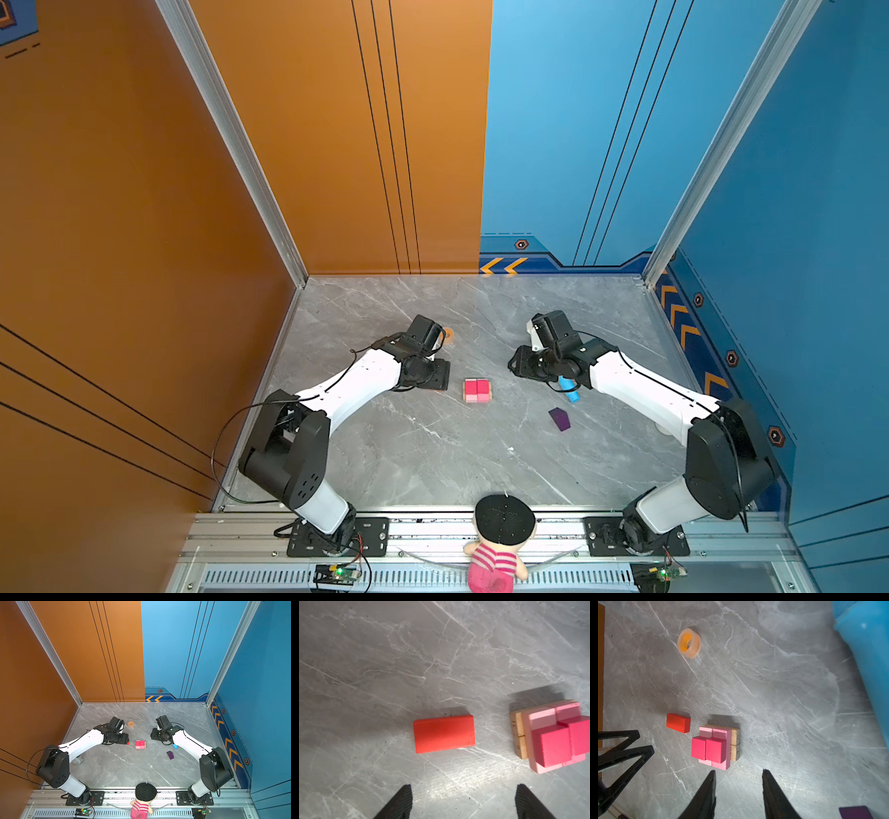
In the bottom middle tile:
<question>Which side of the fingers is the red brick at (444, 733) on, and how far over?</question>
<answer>The lateral offset of the red brick at (444, 733) from the gripper fingertips is 0.7in to the left.</answer>
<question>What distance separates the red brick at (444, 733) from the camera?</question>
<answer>The distance from the camera to the red brick at (444, 733) comes out to 6.0in.</answer>
